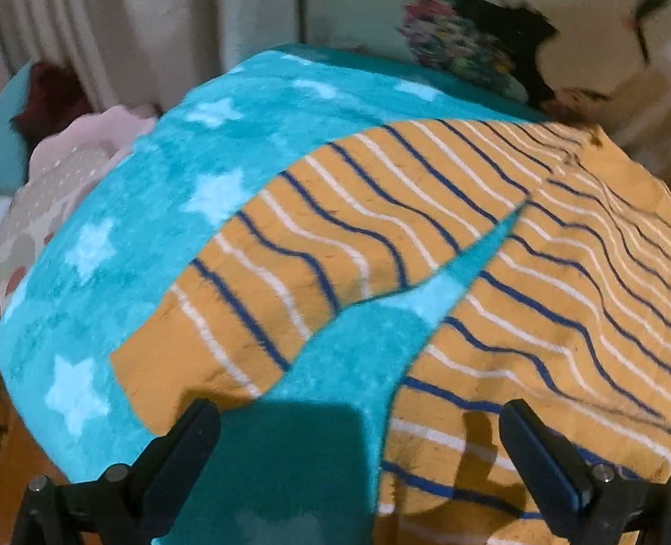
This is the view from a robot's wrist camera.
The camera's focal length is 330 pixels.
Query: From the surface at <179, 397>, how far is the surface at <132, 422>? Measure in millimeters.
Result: 40 millimetres
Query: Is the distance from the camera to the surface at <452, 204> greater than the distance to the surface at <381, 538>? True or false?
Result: true
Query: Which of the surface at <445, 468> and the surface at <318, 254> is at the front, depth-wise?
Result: the surface at <445, 468>
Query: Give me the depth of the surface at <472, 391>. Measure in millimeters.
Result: 131 millimetres
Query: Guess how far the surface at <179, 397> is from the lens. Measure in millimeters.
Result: 133 millimetres
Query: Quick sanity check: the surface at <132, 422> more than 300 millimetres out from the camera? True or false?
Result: false
